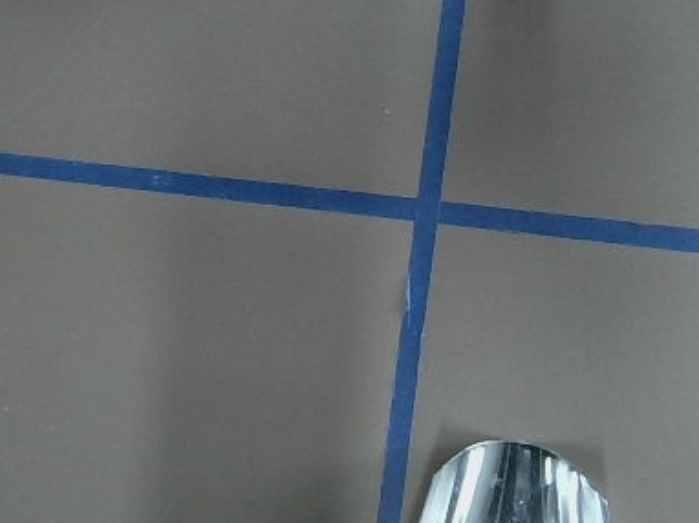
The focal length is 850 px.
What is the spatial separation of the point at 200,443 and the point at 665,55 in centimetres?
26.7

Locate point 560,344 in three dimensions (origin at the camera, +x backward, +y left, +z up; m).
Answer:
(-0.367, -0.092, -0.036)

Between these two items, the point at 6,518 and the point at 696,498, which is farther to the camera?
the point at 6,518

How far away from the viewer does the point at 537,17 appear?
14.52 inches

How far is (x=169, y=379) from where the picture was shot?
38.7cm

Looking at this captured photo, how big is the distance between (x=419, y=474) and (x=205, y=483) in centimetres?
9.7

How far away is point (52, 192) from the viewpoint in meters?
0.39

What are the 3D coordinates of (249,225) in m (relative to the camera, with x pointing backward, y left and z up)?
(-0.383, 0.045, 0.016)

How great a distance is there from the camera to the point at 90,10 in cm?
39.2

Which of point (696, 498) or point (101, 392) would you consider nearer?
point (696, 498)

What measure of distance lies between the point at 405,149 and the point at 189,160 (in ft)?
0.32

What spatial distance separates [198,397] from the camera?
0.39 meters

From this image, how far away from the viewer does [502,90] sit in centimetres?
37.0

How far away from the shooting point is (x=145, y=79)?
0.39 metres

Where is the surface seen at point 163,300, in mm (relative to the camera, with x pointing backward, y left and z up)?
(-387, 85, -18)

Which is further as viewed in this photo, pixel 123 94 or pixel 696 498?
pixel 123 94

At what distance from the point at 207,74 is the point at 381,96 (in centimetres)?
8.0

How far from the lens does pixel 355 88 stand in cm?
37.8

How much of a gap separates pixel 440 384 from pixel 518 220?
8.0cm

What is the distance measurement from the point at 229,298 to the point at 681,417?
20.4 centimetres

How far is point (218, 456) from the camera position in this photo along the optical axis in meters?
0.38
